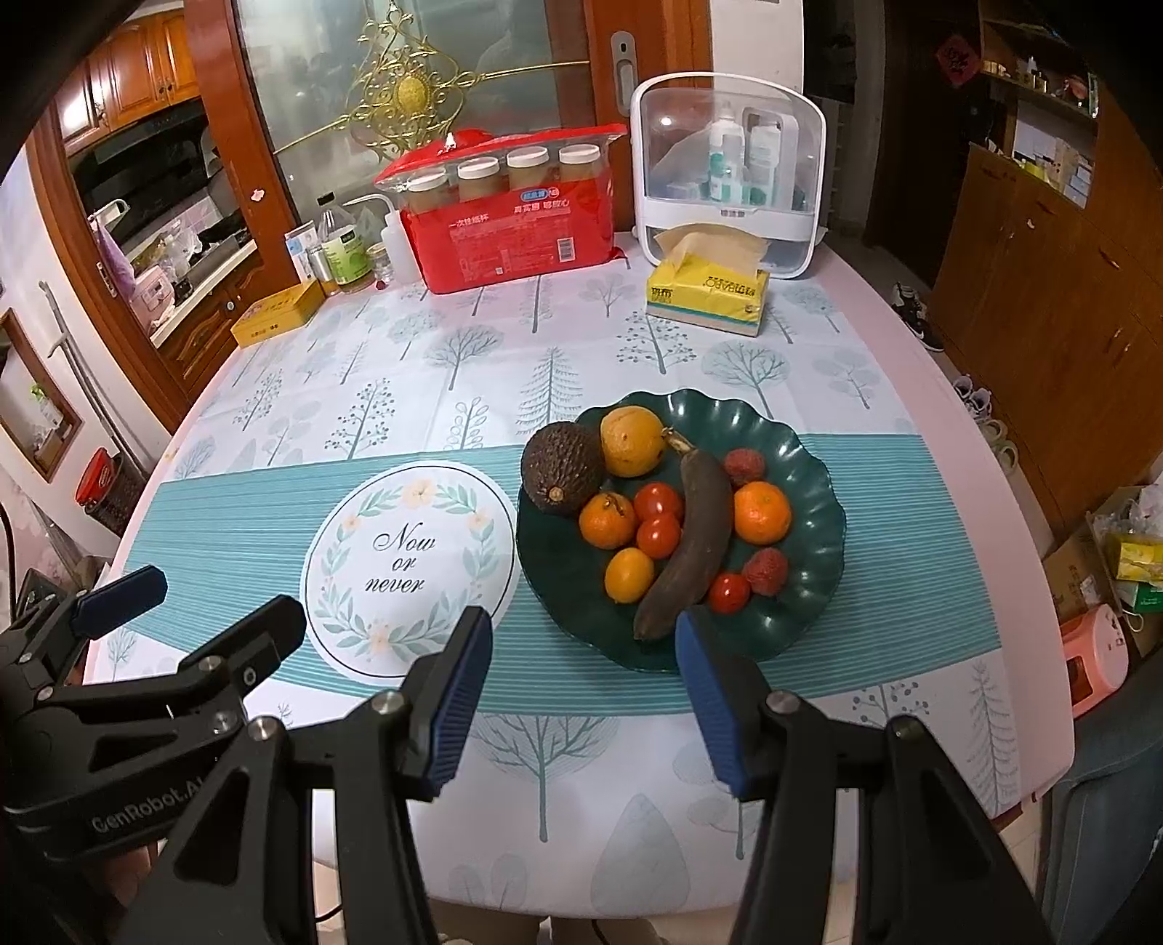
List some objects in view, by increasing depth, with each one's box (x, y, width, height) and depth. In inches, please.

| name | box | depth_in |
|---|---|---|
| red tomato | [707, 572, 44, 42] | 10.5 |
| brown banana | [633, 428, 100, 213] | 10.5 |
| orange fruit | [604, 547, 50, 57] | 10.9 |
| red tomato | [636, 512, 45, 48] | 11.0 |
| orange fruit | [733, 480, 59, 66] | 11.1 |
| dark avocado | [520, 422, 85, 93] | 11.3 |
| orange fruit | [579, 491, 58, 59] | 11.6 |
| dark green scalloped plate | [517, 389, 329, 283] | 11.7 |
| red tomato | [633, 481, 51, 42] | 11.9 |
| orange fruit | [600, 406, 66, 72] | 12.5 |
| yellow tissue pack | [646, 224, 122, 113] | 17.3 |
| red paper cup package | [376, 124, 250, 170] | 18.7 |
| green labeled bottle | [318, 193, 53, 98] | 23.3 |
| yellow box | [231, 279, 95, 68] | 23.3 |

